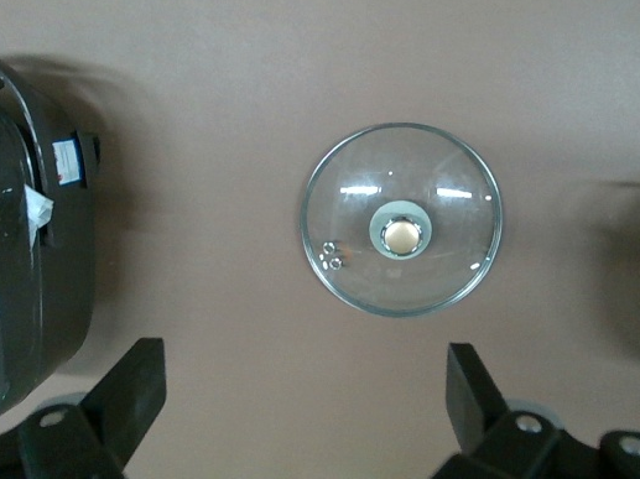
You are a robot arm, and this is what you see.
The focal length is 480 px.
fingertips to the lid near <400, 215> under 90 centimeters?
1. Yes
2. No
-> 1. Yes
